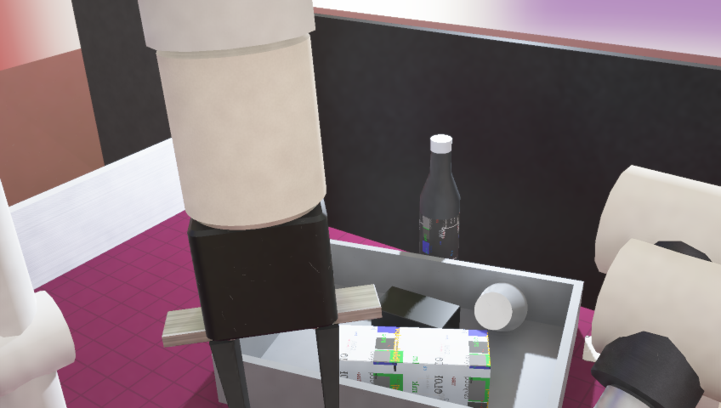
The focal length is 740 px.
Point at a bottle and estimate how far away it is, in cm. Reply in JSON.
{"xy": [439, 204], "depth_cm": 107.6}
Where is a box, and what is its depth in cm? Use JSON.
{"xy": [419, 361], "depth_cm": 87.0}
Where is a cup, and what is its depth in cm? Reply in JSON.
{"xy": [501, 308], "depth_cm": 93.1}
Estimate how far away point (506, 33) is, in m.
5.470
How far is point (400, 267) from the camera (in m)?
1.088
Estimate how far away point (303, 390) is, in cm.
85.7
